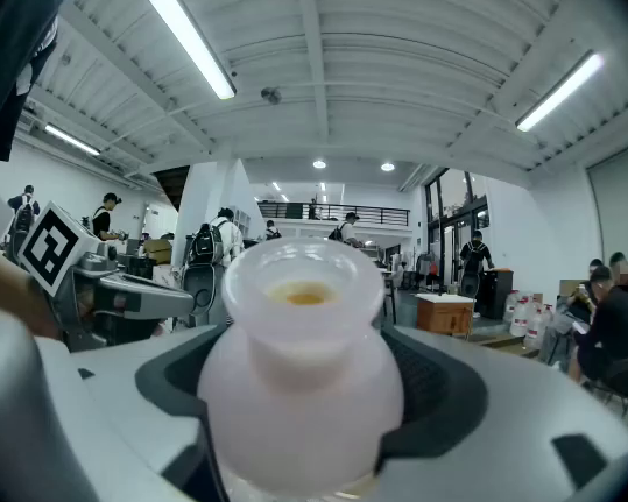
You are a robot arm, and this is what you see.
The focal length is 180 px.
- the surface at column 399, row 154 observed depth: 2.1 metres.
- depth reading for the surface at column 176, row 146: 2.3 metres.
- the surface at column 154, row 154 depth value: 2.5 metres.
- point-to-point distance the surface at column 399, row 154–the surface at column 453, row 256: 4.3 metres.
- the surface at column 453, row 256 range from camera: 4.6 metres.
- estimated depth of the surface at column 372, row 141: 2.1 metres.
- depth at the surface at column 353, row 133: 2.1 metres.
